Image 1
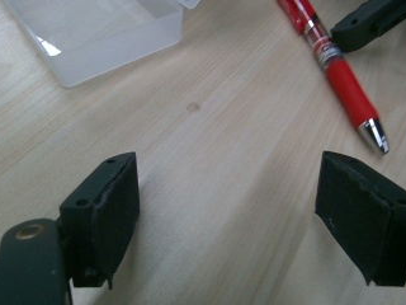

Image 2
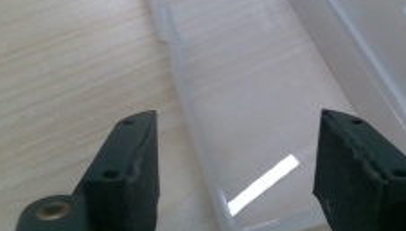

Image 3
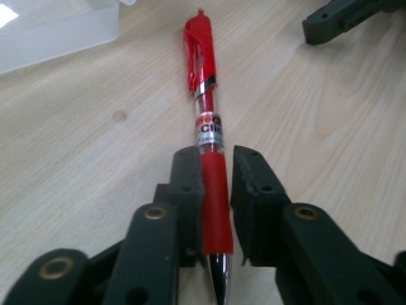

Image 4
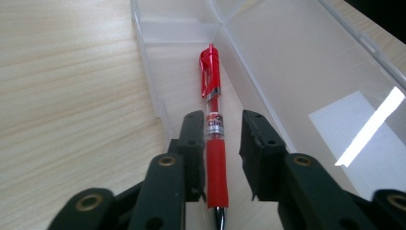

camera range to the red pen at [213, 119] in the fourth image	124 millimetres
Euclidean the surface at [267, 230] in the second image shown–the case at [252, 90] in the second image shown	57 millimetres
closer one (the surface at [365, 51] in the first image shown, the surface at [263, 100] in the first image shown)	the surface at [263, 100] in the first image shown
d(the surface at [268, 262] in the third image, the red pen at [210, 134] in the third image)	47 millimetres
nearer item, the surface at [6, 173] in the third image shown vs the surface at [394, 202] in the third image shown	the surface at [6, 173] in the third image shown
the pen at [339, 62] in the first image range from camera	145 millimetres
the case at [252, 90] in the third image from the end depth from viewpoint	160 millimetres
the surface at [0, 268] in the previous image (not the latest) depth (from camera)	83 millimetres
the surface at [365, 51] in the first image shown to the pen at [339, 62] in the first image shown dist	40 millimetres
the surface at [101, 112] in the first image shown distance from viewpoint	125 millimetres
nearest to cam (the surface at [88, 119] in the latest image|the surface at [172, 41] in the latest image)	the surface at [88, 119] in the latest image
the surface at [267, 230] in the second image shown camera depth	128 millimetres
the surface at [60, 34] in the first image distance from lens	149 millimetres
